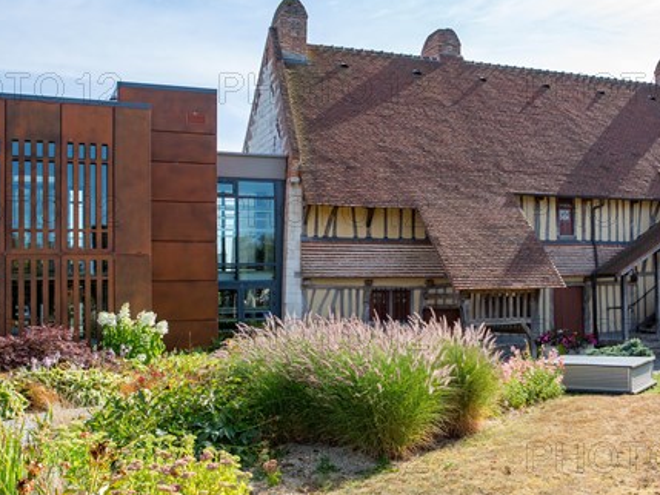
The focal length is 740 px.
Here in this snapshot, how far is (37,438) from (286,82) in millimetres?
14483

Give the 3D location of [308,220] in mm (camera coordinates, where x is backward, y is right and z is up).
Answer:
(-16898, -484, 612)

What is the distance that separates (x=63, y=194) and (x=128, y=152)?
144cm

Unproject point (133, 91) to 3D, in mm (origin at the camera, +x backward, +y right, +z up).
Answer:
(-15709, -4090, 3251)

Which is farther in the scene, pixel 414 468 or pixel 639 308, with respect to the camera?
pixel 639 308

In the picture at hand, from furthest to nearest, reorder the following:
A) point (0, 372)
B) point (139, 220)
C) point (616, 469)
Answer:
1. point (139, 220)
2. point (0, 372)
3. point (616, 469)

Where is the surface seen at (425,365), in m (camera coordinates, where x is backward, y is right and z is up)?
(-7.80, 1.01, -1.25)

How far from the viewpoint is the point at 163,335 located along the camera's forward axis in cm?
1538

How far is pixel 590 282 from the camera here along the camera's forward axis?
19.7 m

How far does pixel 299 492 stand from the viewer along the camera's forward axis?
6707 millimetres

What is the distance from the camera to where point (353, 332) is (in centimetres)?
842

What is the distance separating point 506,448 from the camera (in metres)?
7.89

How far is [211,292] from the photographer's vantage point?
16.1m

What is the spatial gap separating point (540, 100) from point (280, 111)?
8532mm

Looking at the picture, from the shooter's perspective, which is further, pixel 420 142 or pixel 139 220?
pixel 420 142

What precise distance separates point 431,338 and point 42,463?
486cm

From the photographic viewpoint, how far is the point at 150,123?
1506cm

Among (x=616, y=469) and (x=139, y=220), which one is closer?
(x=616, y=469)

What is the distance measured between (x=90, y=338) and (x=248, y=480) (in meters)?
8.26

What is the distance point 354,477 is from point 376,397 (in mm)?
818

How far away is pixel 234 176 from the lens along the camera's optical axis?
1703 cm

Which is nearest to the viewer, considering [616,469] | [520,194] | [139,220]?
[616,469]

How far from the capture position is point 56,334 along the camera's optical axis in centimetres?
1239
